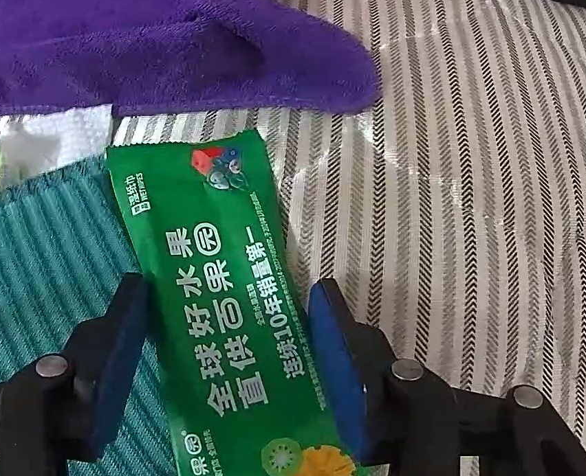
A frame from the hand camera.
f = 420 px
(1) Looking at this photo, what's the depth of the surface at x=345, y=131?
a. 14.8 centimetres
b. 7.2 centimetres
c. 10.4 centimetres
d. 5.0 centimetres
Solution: a
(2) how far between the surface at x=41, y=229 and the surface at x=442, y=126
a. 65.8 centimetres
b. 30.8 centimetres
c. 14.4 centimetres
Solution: c
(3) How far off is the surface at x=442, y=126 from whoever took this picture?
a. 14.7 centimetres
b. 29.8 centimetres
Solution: a
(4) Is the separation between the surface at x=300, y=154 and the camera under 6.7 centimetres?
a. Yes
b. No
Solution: b
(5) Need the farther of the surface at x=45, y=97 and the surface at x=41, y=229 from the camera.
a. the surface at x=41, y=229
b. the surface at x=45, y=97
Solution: b
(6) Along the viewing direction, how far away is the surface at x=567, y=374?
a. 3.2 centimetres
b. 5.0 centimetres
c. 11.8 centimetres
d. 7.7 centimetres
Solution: c
